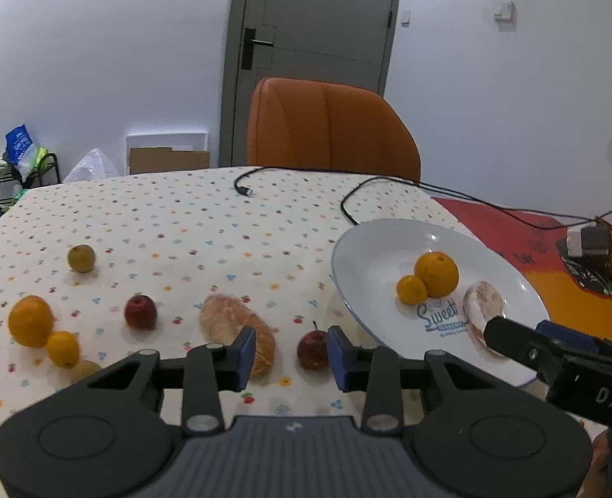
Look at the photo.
Point [418, 235] sits 0.310 meters from the camera.
Point [495, 363] sits 0.200 meters from the camera.
Point [269, 371] sits 0.180 meters from the camera.
Point [274, 130] sits 0.533 meters from the camera.
Point [463, 315] sits 0.249 meters from the camera.
Point [200, 6] sits 1.119 meters from the camera.
Point [463, 315] and point [126, 36] sit about 1.772 meters from each other.
